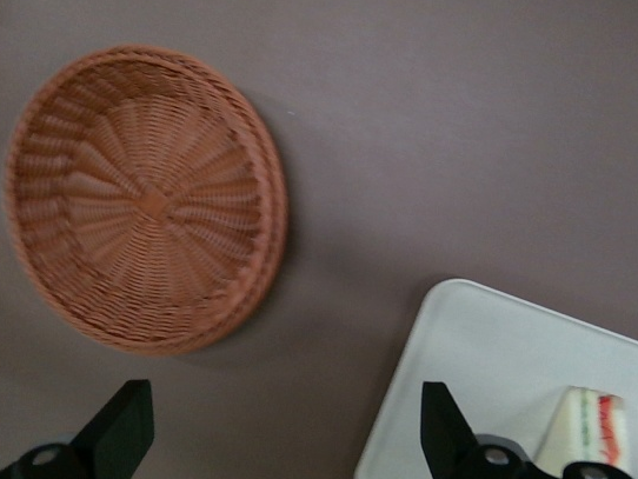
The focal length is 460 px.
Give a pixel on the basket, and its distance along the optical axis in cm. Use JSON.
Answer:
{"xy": [146, 199], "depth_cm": 47.4}

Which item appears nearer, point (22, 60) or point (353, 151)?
point (353, 151)

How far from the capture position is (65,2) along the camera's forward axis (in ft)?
1.563

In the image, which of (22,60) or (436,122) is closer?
(436,122)

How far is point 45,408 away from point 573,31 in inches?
27.35

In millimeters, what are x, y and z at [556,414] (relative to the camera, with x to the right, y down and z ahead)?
(234, 173, 444)

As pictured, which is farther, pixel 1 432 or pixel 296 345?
pixel 1 432

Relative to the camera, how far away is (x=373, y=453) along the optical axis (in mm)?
480

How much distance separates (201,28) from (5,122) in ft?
0.824

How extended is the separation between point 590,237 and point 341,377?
27.8 cm

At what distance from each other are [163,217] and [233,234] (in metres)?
0.078

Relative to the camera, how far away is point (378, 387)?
474mm

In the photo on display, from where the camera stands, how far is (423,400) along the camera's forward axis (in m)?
0.146

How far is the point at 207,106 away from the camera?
0.446 metres

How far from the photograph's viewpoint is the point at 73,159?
0.486m

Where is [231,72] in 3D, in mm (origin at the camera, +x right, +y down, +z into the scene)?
(-87, -166, 455)

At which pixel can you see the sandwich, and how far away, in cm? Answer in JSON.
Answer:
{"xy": [590, 423], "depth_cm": 43.5}

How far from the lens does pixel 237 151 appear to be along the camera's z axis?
1.471ft

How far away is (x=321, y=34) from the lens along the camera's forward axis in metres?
0.435
